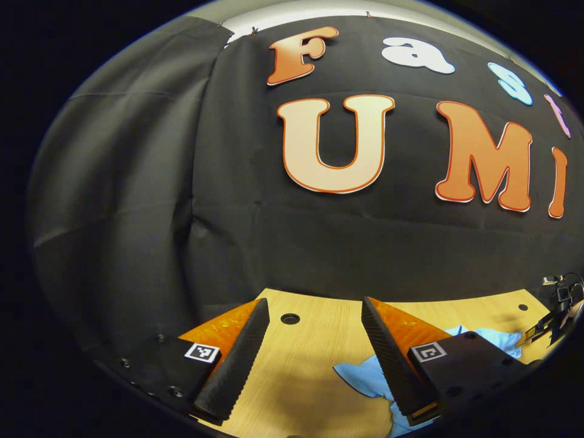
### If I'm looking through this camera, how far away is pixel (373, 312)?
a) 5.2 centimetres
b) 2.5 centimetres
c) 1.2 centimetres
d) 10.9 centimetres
d

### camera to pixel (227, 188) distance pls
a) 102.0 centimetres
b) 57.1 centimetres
b

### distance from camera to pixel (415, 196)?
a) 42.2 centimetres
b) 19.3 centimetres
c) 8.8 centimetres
a

